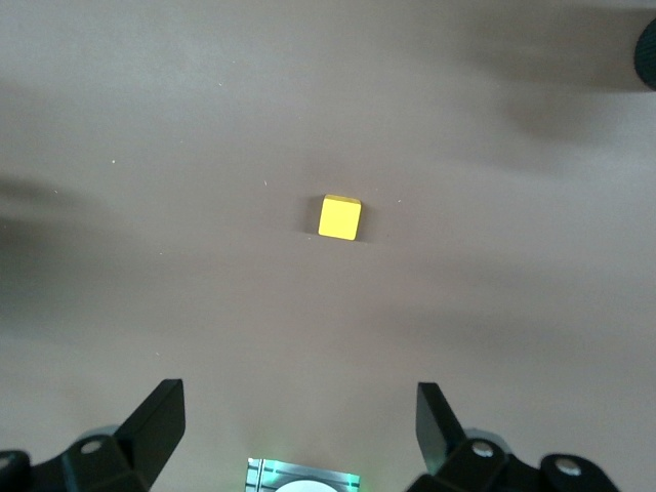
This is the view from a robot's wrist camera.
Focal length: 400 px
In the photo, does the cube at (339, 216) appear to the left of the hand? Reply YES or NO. NO
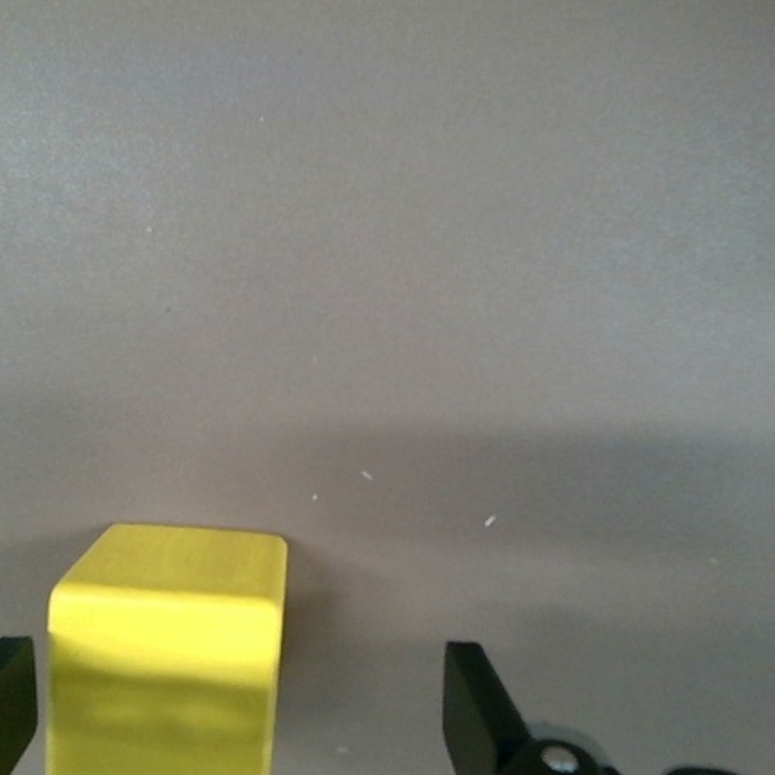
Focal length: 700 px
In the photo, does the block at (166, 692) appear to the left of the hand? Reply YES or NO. YES
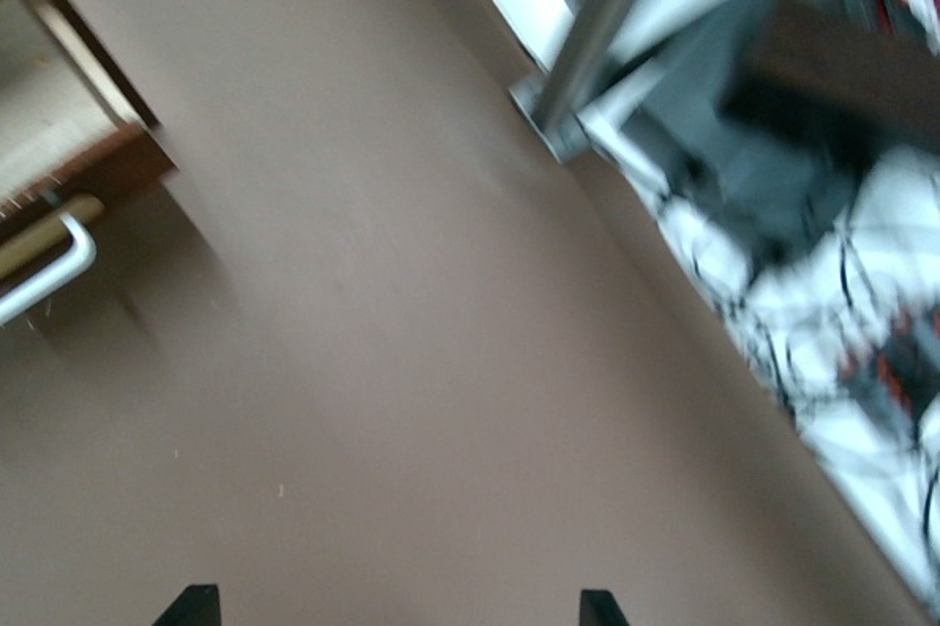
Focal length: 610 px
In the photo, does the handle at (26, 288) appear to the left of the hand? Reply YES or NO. YES
